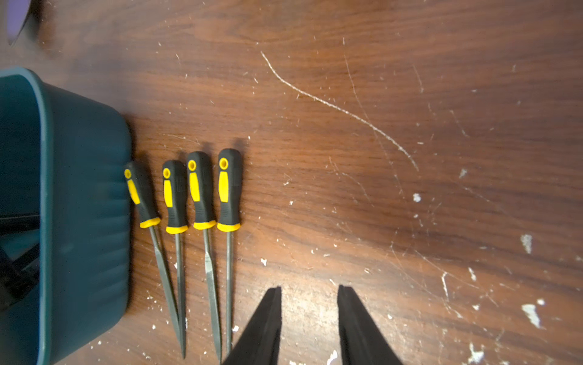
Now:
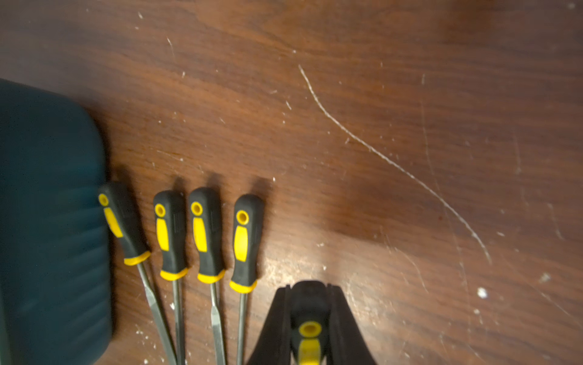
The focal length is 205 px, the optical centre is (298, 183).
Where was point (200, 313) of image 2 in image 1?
[197, 267]
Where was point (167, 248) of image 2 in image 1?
[171, 205]
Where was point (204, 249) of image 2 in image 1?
[198, 199]
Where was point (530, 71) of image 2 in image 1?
[416, 18]
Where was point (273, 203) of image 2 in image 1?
[249, 157]
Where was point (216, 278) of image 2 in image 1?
[208, 225]
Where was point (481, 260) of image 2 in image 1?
[410, 169]
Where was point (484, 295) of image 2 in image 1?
[419, 199]
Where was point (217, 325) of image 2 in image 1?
[210, 272]
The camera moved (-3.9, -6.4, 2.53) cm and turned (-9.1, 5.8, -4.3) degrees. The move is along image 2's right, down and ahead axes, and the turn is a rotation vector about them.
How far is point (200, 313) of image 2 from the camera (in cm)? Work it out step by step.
Match in image 1: (197, 267)
Lens distortion: small, but non-square pixels can throw off triangulation
Depth by eye ≈ 16.2 cm
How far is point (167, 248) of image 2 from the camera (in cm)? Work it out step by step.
Match in image 1: (171, 205)
Lens distortion: small
Corrected for the turn = (171, 205) rotated by (9.1, -5.8, 4.3) degrees = (140, 162)
Disparity in y = 162 − 248 = -86 px
Pixels from centre = 162 − 183 = -21 px
Depth = (focal length × move down − pixels from centre × move ahead) ÷ disparity = (205 × (-6.4) − (-21) × 2.53) ÷ (-86) = (-1312 − (-53.13)) ÷ (-86) = -1258.87 ÷ (-86) = 14.6 cm
